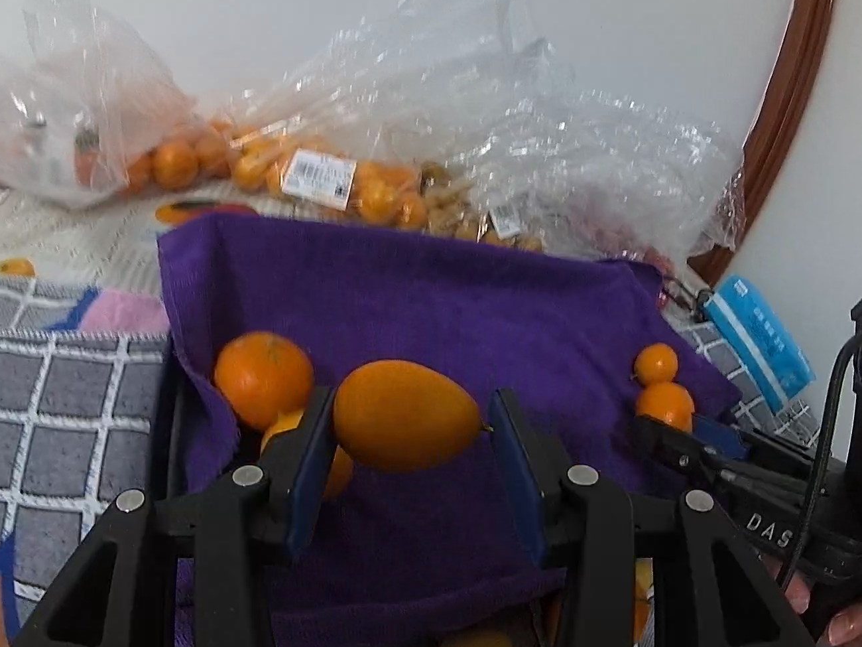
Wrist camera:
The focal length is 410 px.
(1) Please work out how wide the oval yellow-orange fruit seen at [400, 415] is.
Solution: ~3.9 cm
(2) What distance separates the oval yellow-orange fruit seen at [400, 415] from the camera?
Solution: ~9.8 cm
